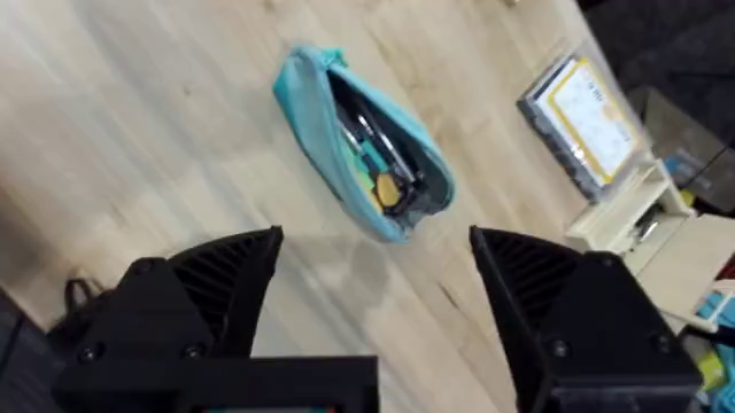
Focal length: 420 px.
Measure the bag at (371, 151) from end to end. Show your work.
Physical span ~ 22.8 cm
Endpoints: (292, 49), (422, 217)
Apparent span = sqrt((422 - 292)**2 + (217 - 49)**2) = 212 px
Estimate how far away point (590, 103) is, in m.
0.58
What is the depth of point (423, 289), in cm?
53.3
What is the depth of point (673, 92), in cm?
197.4
